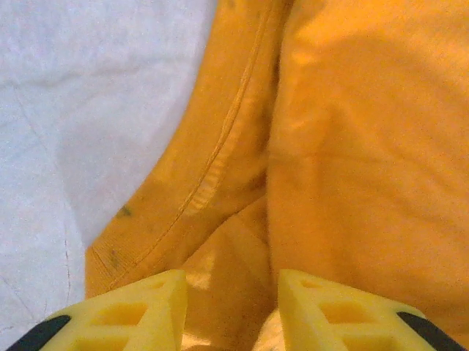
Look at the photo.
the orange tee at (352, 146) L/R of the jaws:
Right
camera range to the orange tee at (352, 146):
0.108 m
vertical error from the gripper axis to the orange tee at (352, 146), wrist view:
0.035 m up
